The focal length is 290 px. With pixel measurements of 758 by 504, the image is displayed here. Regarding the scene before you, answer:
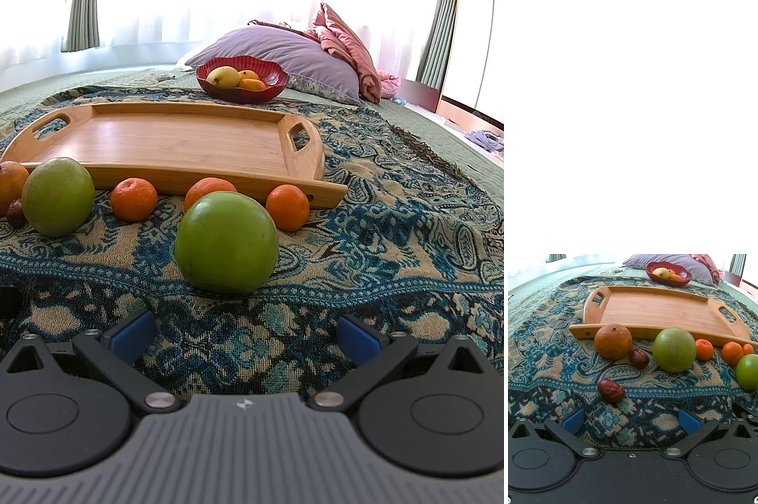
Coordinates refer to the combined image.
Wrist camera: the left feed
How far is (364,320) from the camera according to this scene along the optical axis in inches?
5.99

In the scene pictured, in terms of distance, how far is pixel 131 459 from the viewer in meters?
0.04

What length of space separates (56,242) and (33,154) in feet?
0.62

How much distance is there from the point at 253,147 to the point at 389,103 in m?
1.12

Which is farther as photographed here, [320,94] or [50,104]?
[320,94]

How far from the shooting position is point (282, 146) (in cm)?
33.1

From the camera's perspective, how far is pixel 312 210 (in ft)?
0.76

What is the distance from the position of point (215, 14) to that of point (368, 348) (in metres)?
1.83

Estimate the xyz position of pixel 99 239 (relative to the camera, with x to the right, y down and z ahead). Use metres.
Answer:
(-0.104, -0.008, 0.178)

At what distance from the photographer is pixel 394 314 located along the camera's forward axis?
0.15 m

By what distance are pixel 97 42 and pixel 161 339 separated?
1938 millimetres

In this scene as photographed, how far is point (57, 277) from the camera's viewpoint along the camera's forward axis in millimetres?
145

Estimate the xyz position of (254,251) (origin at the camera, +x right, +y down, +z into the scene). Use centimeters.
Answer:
(0.1, 0.0, 13.9)

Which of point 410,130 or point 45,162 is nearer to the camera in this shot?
point 45,162

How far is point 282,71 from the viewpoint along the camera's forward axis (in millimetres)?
603

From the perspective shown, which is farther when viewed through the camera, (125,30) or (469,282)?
(125,30)

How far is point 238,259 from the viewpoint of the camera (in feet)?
0.45
